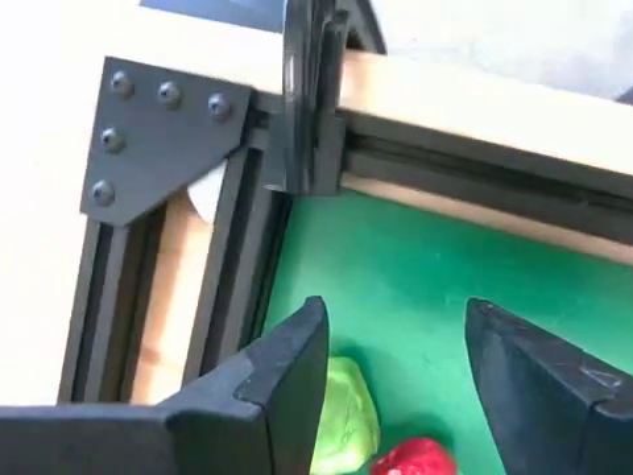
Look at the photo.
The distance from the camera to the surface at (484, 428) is 15.2 centimeters.
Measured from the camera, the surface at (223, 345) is 16.6 centimeters away.
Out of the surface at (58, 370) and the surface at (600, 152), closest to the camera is the surface at (600, 152).
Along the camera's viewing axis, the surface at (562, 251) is 14.0 centimeters out.
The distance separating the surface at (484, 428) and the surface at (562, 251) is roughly 7.1 centimeters.
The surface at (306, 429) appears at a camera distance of 8.3 centimeters.
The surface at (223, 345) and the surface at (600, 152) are 14.7 centimeters apart.
